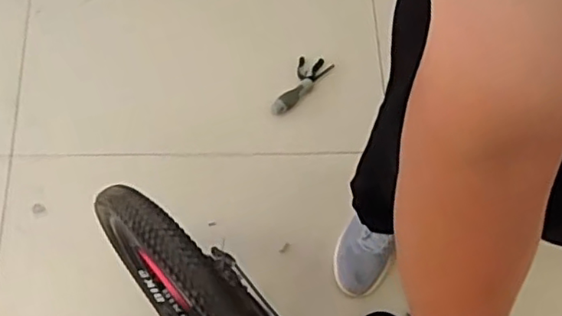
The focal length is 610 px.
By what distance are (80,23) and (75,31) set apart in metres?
0.029

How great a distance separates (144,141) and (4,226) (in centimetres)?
33.0

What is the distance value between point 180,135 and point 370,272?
508mm

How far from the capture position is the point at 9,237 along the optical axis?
47.39 inches

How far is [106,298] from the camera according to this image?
1181 millimetres

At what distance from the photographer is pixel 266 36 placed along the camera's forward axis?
1.457 m

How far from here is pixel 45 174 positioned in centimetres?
127.4

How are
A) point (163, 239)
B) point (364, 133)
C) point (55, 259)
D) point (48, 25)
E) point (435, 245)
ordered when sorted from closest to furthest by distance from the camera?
point (435, 245), point (163, 239), point (55, 259), point (364, 133), point (48, 25)

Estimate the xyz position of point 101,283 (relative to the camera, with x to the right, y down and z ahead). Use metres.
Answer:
(-0.356, 0.249, 1.200)

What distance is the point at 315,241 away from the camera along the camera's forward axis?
122.7cm

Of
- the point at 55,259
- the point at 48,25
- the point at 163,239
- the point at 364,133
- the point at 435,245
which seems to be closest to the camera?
the point at 435,245

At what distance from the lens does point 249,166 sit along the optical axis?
4.286 feet

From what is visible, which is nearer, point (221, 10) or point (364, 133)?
point (364, 133)

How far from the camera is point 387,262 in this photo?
1168 millimetres

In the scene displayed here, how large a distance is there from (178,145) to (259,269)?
0.328 metres

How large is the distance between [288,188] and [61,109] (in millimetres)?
535

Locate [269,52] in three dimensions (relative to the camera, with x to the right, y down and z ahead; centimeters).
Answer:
(-2.8, -24.1, 142.9)

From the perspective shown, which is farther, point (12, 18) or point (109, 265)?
point (12, 18)

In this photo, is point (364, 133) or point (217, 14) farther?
point (217, 14)

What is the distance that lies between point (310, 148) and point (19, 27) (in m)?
0.778

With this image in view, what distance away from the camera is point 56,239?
1227 mm

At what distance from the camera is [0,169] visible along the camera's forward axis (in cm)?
126.4

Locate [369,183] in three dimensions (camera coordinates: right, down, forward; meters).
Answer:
(0.162, 0.047, 1.126)
